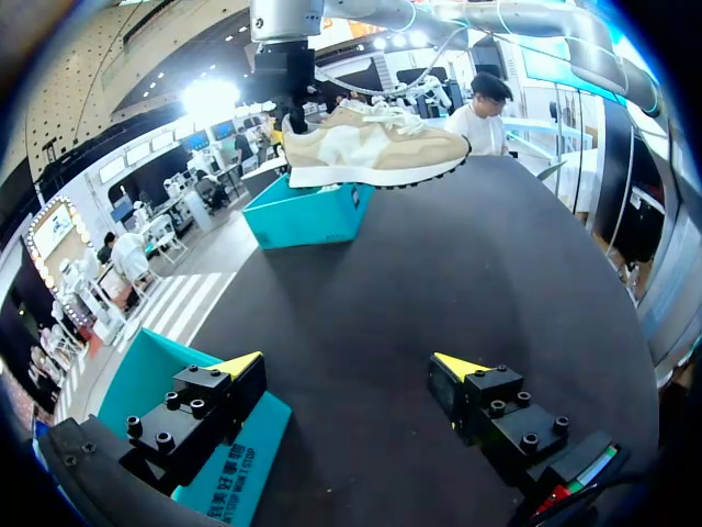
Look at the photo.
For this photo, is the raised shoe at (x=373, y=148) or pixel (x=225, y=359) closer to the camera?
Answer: raised shoe at (x=373, y=148)
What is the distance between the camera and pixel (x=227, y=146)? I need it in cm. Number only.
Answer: 460.2
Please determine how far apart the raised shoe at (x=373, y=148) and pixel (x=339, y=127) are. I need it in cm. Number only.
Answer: 5.4
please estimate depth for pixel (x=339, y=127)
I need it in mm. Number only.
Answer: 266
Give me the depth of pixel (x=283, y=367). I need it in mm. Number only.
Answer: 349
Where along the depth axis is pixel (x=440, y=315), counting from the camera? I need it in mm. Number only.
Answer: 345
